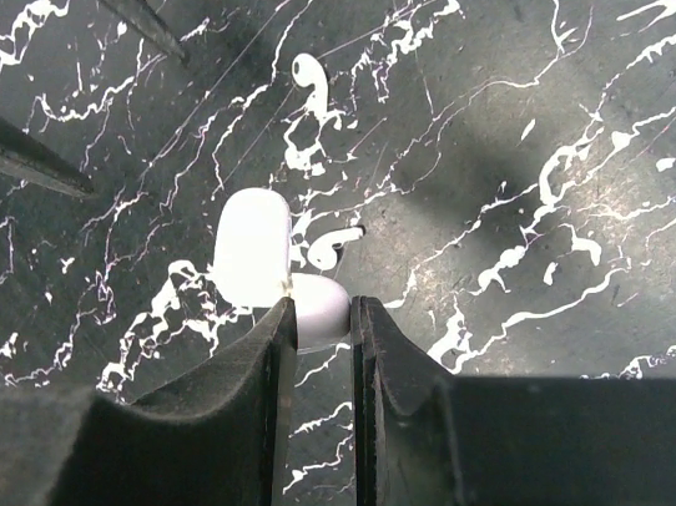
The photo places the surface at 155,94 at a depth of 292 millimeters.
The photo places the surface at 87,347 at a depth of 357 millimeters.
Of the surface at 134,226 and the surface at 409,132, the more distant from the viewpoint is the surface at 134,226.
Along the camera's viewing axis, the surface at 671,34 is 196 millimeters out.
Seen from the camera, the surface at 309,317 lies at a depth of 131 millimeters.
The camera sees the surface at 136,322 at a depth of 335 millimeters.
